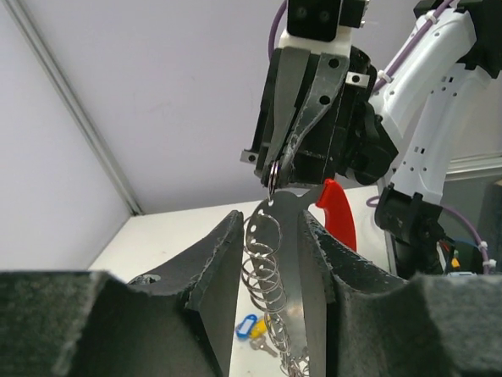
If a torch held at the camera lights two identical objects, which ends up lit more strongly, the curved red plastic strip at (333, 201) or the yellow-tagged key at (258, 329)?
the curved red plastic strip

To get the curved red plastic strip at (333, 201) sharp after focusing on the yellow-tagged key at (258, 329), would the focus have to move farther out?
no

Suppose a haze effect is added that grows stronger toward the top of the picture; which of the yellow-tagged key at (258, 329) or the curved red plastic strip at (333, 201) looks hazier?
the curved red plastic strip

